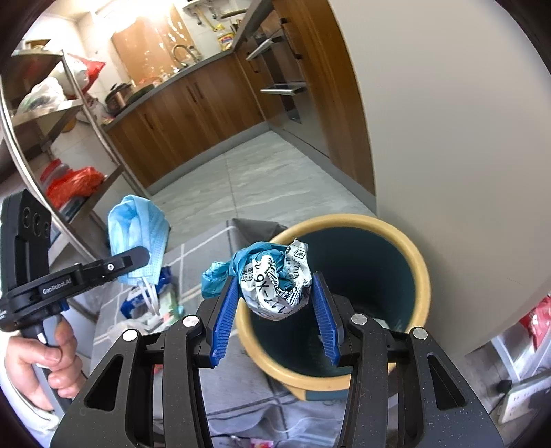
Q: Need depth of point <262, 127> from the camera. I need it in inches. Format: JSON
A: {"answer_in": 63.5}
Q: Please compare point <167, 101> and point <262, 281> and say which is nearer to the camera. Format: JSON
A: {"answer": "point <262, 281>"}
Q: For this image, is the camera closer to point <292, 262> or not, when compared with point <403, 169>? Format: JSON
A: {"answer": true}
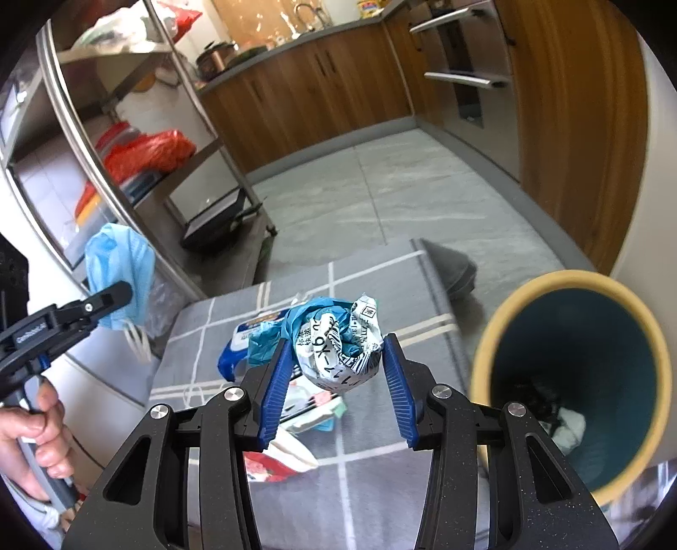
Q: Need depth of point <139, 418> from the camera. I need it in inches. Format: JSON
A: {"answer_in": 19.9}
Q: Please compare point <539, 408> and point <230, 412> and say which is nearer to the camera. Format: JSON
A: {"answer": "point <230, 412>"}
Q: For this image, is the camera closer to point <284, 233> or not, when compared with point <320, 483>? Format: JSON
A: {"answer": false}
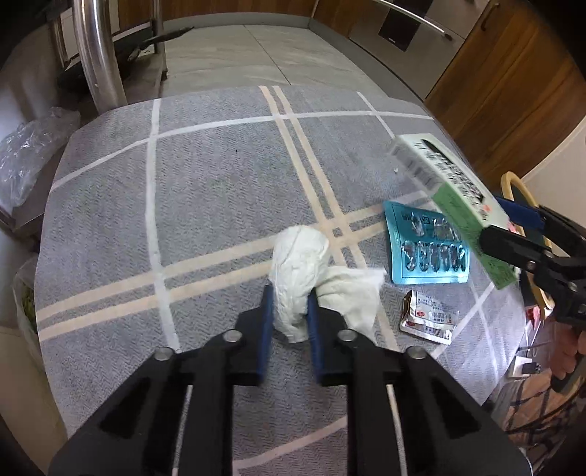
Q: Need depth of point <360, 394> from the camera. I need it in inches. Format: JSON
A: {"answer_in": 2.0}
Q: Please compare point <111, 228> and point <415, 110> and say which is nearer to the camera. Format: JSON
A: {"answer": "point <111, 228>"}
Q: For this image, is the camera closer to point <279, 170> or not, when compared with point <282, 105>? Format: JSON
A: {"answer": true}
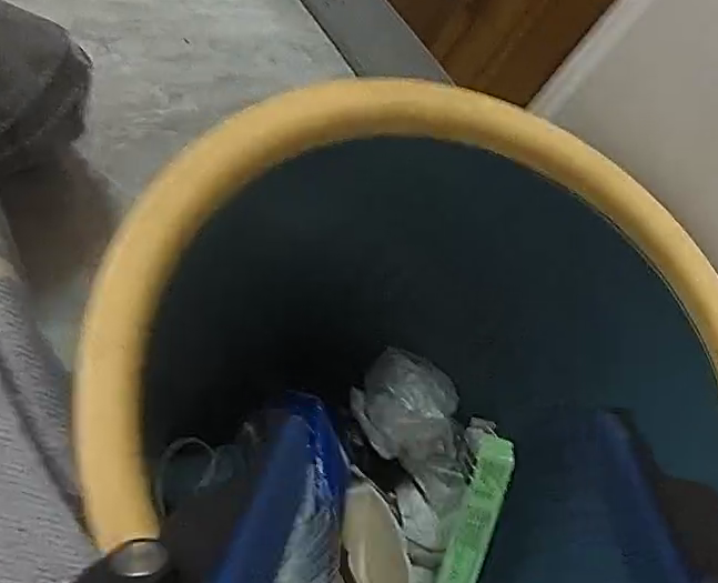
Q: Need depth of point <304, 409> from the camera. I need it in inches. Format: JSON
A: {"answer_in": 13.1}
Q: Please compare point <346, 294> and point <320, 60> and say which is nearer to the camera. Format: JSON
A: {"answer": "point <346, 294>"}
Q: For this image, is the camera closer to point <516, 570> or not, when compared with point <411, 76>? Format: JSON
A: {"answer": true}
